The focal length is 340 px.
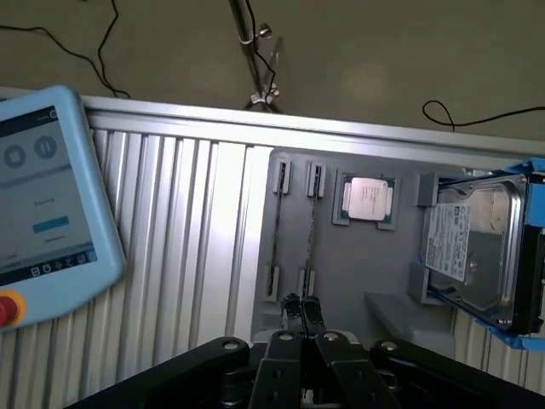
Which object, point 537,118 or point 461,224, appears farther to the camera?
point 537,118

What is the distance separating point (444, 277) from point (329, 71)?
3.497 feet

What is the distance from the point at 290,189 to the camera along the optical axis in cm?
35.9

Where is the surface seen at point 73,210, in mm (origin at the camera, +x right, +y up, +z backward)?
(-201, -3, -338)

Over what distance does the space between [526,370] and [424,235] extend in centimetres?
18.9

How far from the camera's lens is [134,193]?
0.374 meters

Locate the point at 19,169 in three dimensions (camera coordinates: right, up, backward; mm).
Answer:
(-261, 40, -342)

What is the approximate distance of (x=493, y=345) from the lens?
1.172 ft

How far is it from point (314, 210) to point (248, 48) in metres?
0.352

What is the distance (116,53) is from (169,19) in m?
0.234

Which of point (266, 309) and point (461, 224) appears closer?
point (461, 224)

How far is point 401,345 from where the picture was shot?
10.1cm

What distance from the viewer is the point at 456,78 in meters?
1.183

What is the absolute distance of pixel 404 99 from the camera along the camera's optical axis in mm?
1187

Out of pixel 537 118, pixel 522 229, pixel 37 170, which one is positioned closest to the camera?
pixel 522 229

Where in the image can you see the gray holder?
(357, 264)

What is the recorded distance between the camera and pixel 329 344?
102 millimetres

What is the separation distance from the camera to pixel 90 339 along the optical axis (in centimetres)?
37.6
